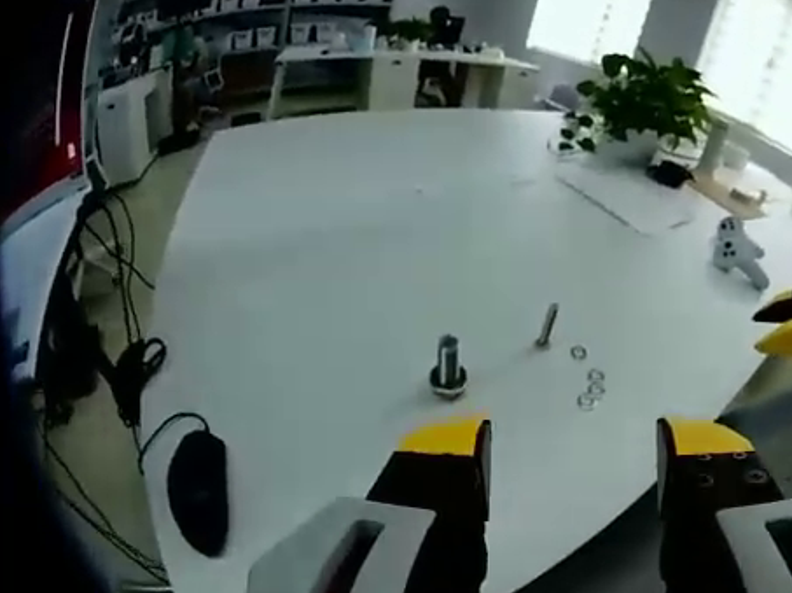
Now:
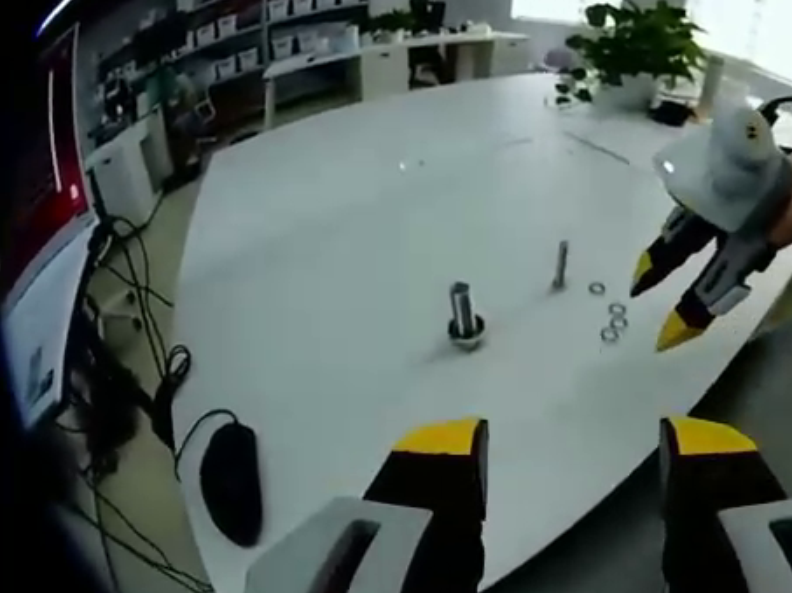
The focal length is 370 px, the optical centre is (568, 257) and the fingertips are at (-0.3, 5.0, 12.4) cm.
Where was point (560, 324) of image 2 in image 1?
[540, 384]
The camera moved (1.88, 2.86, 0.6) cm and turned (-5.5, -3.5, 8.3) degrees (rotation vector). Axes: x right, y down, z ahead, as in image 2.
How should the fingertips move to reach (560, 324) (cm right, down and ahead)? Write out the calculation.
Same point in image 1: (540, 384)
Lens distortion: too large to triangulate
Estimated depth ≈ 37.2 cm
Right of the camera = (x − centre x) × depth ÷ focal length = (560 − 568) × 37.2 ÷ 370 = -0.8 cm
Down from the camera = (y − centre y) × depth ÷ focal length = (324 − 257) × 37.2 ÷ 370 = 6.7 cm
Offset = (right, down, depth) − fingertips = (-0.8, 6.7, 37.2) − (-0.3, 5.0, 12.4) = (-0.5, 1.7, 24.8) cm
Between the fingers? no
